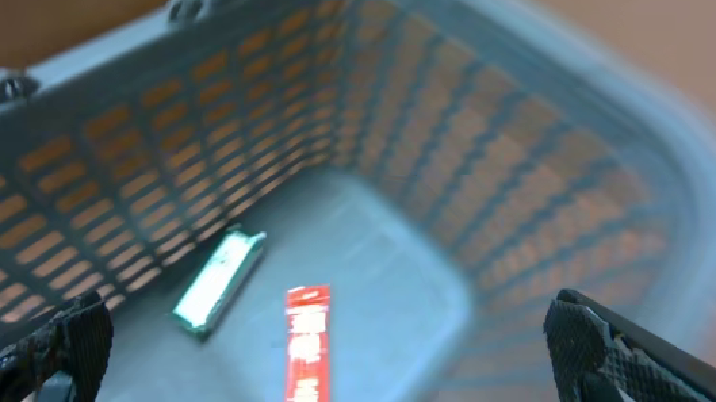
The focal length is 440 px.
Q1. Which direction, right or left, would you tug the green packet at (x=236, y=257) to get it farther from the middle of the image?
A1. Left

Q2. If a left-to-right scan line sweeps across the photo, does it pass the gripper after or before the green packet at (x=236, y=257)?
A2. After

